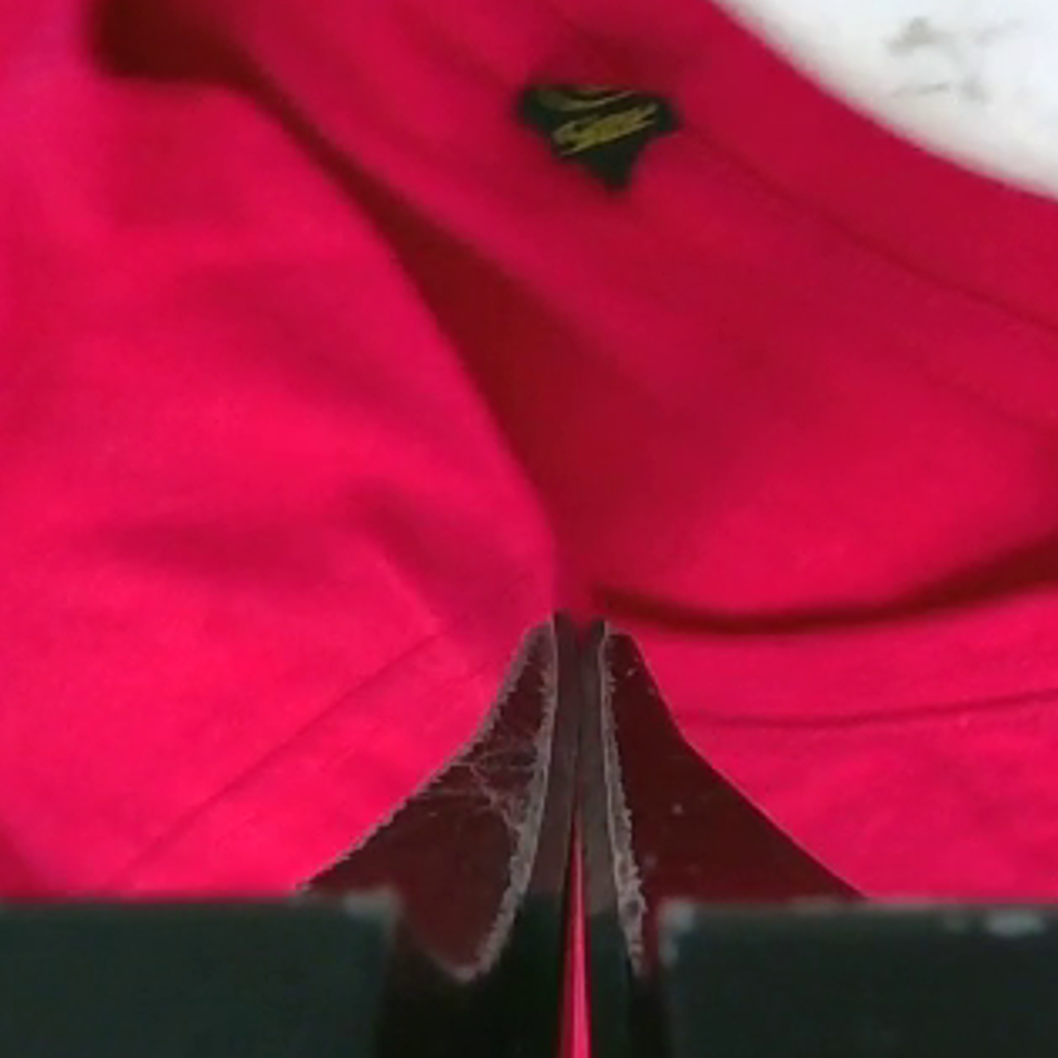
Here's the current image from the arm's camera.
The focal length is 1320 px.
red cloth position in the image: (35, 441)
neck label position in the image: (599, 125)
